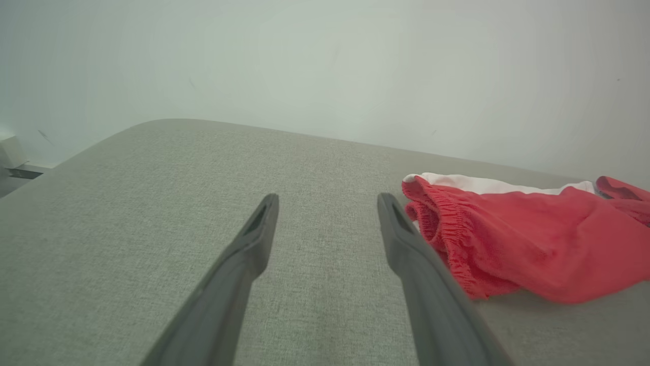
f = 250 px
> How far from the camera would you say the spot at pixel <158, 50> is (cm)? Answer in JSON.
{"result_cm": 52.4}
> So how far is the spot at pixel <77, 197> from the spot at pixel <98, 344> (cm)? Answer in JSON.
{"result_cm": 17.2}
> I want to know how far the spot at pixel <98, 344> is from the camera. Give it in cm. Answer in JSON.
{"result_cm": 14.5}
